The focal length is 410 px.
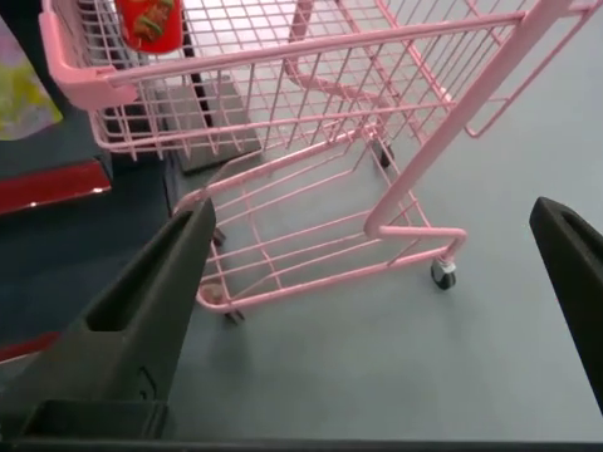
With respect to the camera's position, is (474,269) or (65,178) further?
(474,269)

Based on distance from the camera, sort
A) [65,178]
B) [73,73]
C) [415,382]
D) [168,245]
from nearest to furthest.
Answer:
[168,245], [73,73], [65,178], [415,382]

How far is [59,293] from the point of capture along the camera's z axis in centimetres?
87.9

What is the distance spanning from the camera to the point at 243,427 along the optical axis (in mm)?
852

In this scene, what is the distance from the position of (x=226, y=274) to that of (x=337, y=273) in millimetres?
251

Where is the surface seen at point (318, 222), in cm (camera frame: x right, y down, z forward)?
(4.3, -0.7, 102.5)

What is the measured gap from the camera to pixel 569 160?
3.972 ft

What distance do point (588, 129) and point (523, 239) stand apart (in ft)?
1.709

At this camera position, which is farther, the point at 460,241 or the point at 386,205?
the point at 460,241

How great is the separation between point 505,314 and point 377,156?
51.7 centimetres

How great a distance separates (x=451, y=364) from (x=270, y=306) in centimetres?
43.4

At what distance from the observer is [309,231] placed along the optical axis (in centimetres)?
100.1

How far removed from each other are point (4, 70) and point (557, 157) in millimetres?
1325

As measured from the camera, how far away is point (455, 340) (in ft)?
3.087

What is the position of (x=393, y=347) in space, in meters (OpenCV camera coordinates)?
(0.210, 0.277, 0.929)

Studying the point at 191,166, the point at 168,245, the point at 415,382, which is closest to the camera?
the point at 168,245

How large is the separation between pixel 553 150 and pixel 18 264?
1428 millimetres

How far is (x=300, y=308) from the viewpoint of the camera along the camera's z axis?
958 millimetres

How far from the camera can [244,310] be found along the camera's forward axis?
95.1 cm

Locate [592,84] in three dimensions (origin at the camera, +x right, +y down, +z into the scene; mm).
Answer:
(1015, -495, 1359)

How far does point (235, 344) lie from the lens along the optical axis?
91.9 centimetres

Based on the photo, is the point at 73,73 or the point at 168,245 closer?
the point at 168,245

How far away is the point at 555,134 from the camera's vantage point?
4.091 feet
